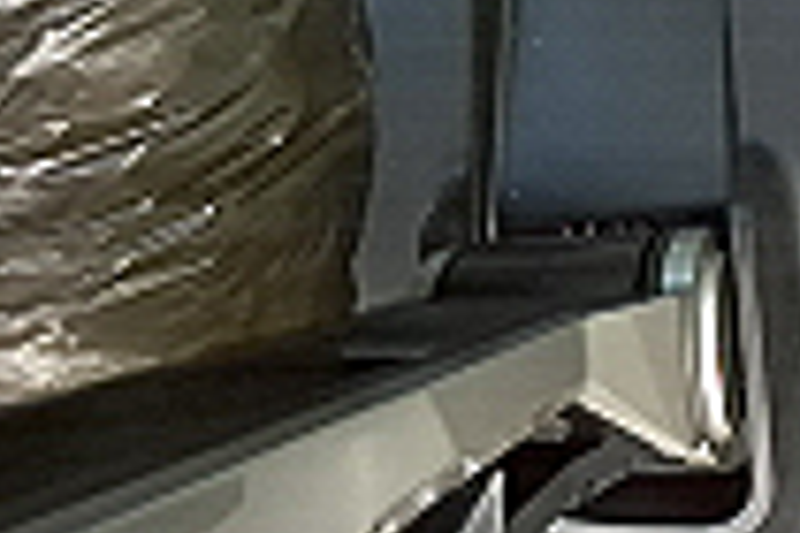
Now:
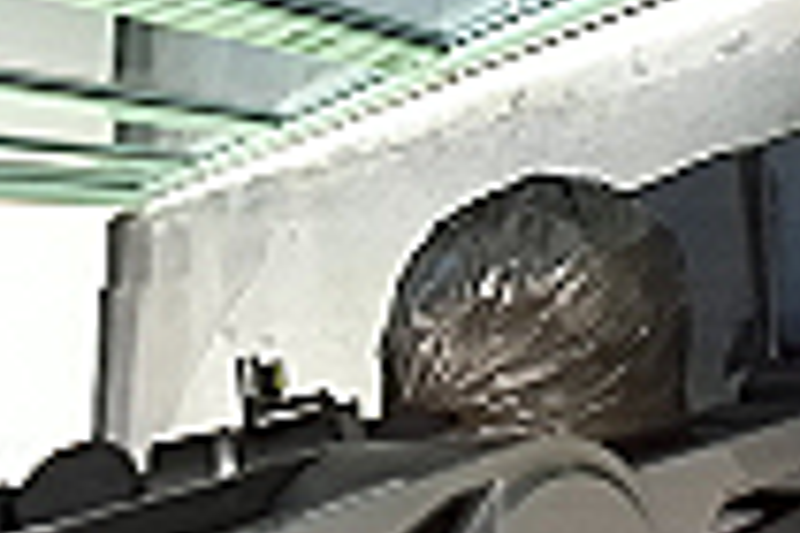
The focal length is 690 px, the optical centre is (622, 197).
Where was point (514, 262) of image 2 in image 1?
out of view
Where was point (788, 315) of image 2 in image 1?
[517, 179]
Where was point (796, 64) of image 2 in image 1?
out of view
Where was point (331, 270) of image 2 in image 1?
out of view
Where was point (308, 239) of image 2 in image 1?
out of view
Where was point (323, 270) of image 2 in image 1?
out of view
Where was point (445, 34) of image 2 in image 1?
out of view
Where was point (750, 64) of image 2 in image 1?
out of view
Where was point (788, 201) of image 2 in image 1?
[536, 23]
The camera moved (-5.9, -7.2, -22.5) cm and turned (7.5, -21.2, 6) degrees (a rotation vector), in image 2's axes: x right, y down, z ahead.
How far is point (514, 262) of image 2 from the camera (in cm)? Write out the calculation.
In image 1: out of view, so can't triangulate
Estimated depth: about 48.5 cm
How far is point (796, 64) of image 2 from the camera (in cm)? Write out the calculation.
In image 1: out of view, so can't triangulate
Estimated depth: about 102.5 cm
